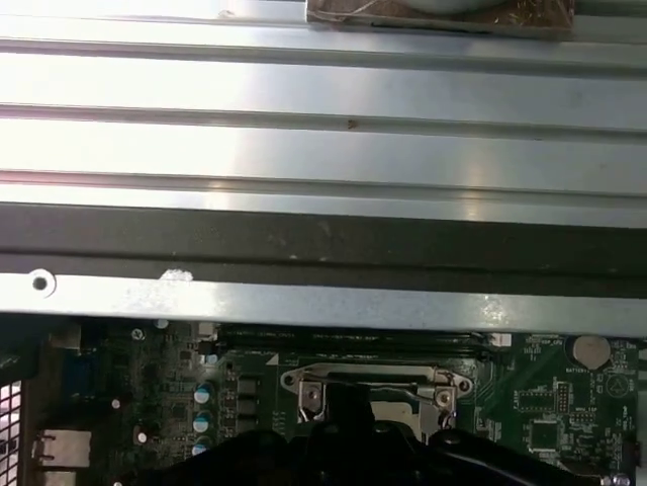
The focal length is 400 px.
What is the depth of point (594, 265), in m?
0.067
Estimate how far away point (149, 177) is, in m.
0.242
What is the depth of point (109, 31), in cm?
24.0
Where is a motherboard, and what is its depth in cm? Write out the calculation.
Position in the image: (163, 390)
Edges: (65, 404), (637, 394)
Size in the image = √((637 − 65)² + (404 − 394)²) = 572 px
True size ≈ 30.3 cm
Distance = focal length × true size / size in the image = 400 × 30.3 / 572 = 21.2 cm
